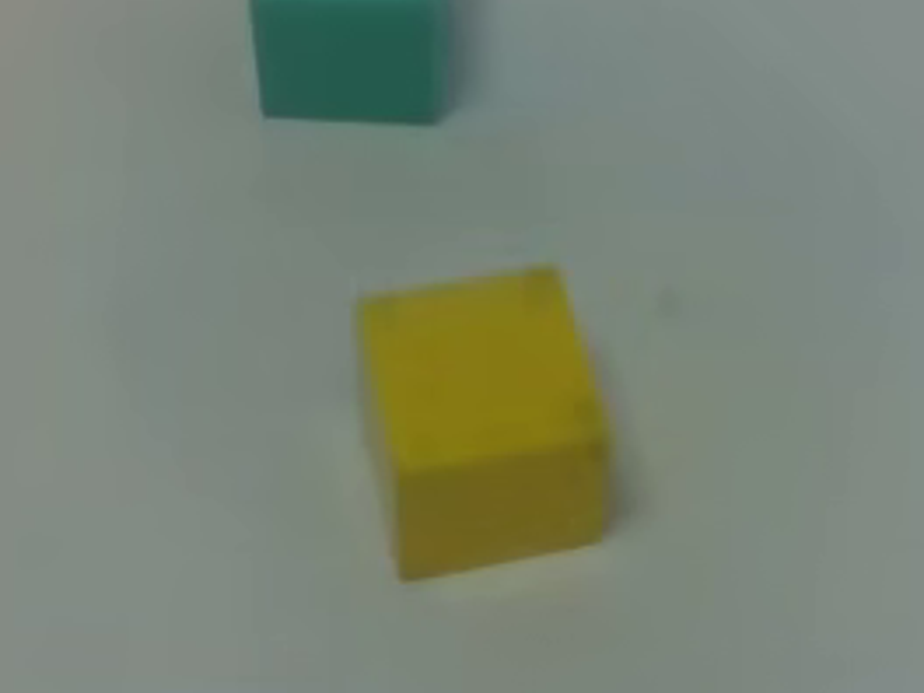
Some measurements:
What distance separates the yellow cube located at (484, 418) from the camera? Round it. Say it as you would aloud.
sixteen inches
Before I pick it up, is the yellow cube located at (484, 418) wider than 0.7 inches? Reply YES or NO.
YES
